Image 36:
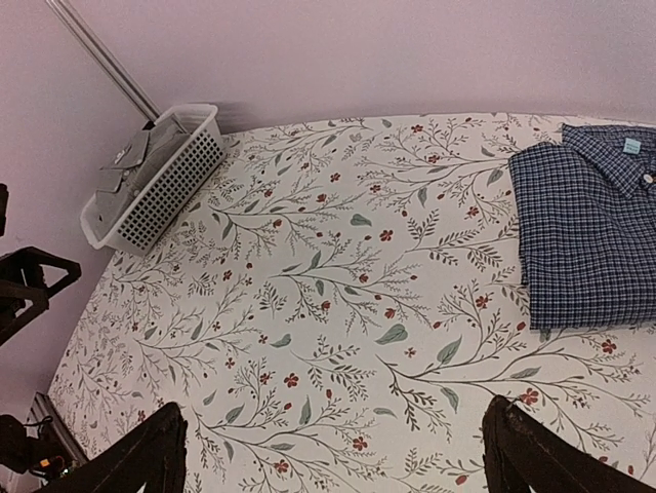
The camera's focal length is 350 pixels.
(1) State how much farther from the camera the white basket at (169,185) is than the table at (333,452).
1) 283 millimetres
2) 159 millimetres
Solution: 1
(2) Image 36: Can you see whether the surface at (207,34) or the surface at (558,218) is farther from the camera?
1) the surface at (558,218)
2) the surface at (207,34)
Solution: 2
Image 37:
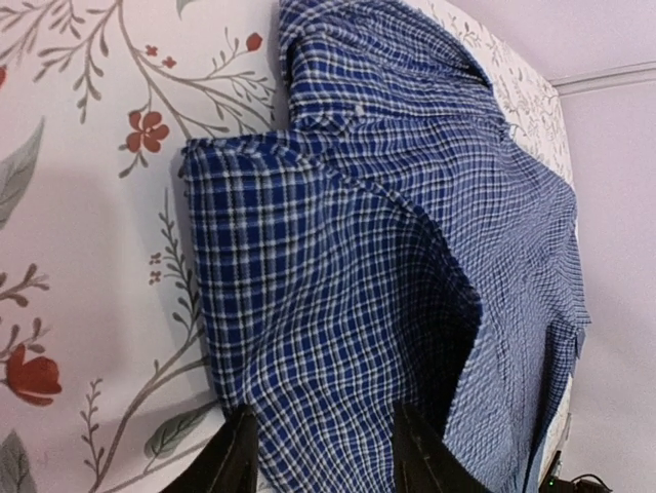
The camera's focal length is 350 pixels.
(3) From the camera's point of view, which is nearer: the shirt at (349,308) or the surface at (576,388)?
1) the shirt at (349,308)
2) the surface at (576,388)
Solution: 1
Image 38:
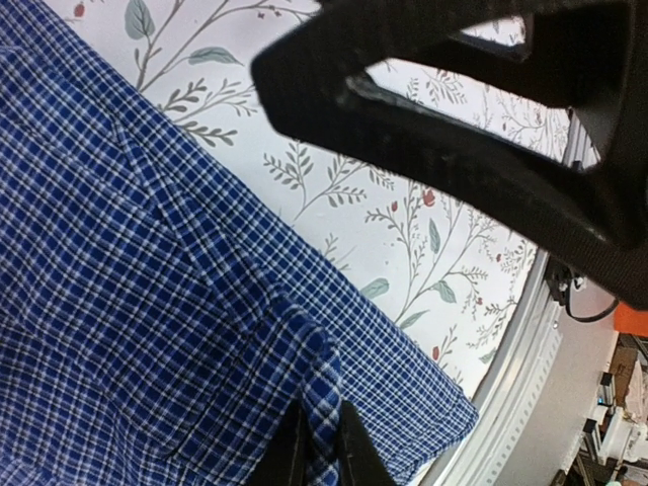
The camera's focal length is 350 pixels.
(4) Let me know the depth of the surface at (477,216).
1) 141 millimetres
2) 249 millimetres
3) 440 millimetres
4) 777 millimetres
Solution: 2
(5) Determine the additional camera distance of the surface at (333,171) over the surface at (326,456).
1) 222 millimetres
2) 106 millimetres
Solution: 2
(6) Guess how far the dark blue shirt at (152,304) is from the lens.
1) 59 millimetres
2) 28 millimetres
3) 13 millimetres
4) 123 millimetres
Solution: 4
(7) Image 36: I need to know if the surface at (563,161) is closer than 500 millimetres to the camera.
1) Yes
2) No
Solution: 1
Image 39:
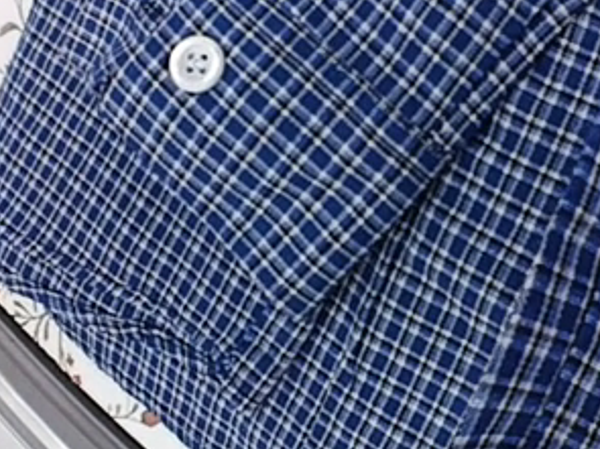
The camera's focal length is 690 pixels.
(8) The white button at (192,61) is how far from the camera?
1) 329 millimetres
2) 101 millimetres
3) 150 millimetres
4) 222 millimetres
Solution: 3
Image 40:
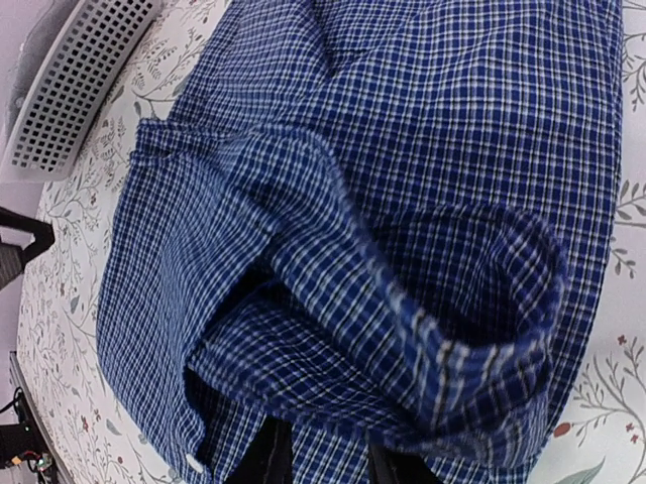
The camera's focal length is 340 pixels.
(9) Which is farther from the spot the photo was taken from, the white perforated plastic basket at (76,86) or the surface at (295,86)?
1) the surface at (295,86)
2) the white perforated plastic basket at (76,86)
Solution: 2
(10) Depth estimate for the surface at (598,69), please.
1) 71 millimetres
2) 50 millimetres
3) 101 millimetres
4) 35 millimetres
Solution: 3
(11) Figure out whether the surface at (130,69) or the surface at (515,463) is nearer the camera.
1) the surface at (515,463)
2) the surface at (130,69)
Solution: 1
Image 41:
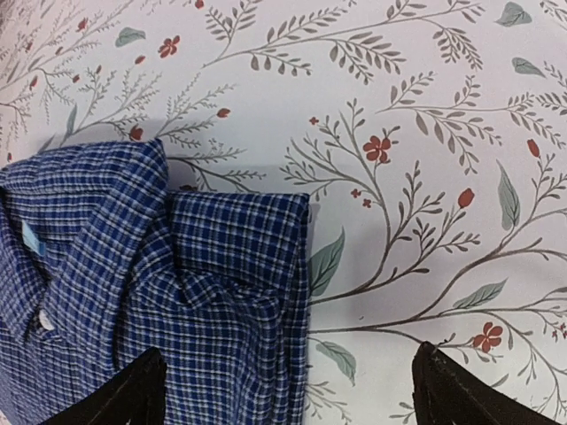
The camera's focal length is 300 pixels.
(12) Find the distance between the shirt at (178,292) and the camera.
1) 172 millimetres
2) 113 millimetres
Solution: 2
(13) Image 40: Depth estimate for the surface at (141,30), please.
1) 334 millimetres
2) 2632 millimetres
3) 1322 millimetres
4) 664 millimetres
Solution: 1
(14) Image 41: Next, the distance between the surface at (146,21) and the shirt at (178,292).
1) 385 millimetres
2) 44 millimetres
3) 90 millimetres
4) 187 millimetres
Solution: 4
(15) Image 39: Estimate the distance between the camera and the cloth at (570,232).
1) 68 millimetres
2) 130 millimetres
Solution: 2
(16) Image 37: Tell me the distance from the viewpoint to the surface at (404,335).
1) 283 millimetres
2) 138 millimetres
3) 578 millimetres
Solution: 2
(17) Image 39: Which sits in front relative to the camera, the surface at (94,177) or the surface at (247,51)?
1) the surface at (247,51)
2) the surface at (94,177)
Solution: 1
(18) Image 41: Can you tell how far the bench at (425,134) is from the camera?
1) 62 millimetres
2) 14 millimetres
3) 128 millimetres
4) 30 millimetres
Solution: 3
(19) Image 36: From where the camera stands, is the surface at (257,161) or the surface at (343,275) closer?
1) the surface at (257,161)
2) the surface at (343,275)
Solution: 2
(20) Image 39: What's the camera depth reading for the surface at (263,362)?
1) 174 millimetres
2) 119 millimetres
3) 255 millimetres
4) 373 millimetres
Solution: 1
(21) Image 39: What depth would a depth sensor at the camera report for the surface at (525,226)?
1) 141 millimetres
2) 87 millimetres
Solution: 1
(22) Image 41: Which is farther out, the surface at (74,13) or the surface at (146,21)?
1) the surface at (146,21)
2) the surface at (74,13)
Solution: 2
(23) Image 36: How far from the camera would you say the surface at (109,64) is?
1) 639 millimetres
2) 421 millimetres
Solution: 1
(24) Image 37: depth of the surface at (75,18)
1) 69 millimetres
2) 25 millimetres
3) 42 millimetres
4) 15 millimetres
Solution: 1
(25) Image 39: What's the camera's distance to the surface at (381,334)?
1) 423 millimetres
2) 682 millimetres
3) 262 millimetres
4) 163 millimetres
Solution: 4
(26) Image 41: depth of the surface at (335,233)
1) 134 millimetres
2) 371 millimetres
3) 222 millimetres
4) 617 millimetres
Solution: 1
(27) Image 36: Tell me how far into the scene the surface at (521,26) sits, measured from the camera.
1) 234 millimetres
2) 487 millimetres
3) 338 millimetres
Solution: 3
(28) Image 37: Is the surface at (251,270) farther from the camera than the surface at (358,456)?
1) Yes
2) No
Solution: 2
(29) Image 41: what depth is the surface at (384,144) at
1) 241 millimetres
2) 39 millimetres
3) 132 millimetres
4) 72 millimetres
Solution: 3
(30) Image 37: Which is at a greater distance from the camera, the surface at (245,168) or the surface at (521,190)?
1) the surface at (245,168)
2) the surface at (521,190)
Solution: 2
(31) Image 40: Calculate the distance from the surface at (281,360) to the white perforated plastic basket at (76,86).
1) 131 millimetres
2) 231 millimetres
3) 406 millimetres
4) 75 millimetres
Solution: 3
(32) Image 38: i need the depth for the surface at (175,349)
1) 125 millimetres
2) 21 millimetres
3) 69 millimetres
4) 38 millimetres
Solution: 1
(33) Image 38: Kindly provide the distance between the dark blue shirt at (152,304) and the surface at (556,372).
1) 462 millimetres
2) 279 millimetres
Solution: 1
